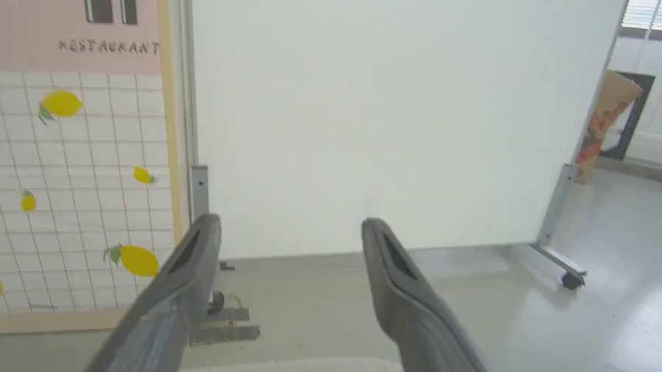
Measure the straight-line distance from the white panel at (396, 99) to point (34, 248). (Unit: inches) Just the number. 36.7
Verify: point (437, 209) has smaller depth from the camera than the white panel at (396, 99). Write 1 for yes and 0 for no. 0
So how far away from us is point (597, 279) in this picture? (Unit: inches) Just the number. 49.9
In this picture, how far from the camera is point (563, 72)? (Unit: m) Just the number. 1.105
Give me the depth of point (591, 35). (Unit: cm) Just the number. 108.5
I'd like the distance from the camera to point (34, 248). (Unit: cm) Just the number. 70.1
